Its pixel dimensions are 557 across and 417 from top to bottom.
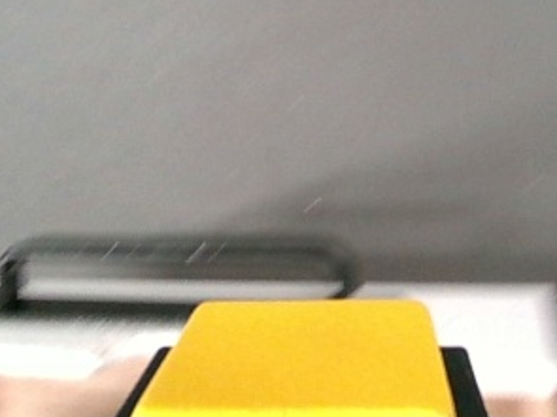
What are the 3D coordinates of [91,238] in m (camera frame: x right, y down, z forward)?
(-0.122, 0.019, 0.498)

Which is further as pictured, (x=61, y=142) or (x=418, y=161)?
(x=61, y=142)

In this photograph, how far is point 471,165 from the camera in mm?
426

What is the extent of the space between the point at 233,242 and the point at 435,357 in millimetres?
355

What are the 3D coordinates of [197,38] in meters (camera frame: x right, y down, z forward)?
(-0.049, -0.104, 0.446)

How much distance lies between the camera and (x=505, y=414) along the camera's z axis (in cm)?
31.4

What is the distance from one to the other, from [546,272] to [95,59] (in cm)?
30.8

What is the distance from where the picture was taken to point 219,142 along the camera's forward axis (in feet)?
1.509

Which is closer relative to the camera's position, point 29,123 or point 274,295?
point 274,295

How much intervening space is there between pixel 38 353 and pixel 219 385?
0.219 metres

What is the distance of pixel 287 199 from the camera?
1.506 ft

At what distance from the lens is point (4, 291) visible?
37.3cm

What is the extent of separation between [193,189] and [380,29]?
156mm

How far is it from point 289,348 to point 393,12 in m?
0.321

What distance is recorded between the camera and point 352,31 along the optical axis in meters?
0.422

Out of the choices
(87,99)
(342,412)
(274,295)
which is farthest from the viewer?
(87,99)

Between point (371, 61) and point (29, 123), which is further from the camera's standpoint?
point (29, 123)

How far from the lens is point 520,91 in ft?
1.337

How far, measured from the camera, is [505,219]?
0.430 meters

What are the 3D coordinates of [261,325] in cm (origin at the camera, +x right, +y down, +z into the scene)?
(-0.3, 2.2, 14.0)

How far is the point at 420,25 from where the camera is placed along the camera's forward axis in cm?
41.2

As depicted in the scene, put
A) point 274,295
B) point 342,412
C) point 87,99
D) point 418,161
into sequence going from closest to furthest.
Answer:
point 342,412, point 274,295, point 418,161, point 87,99

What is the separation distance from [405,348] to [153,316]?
0.239 m
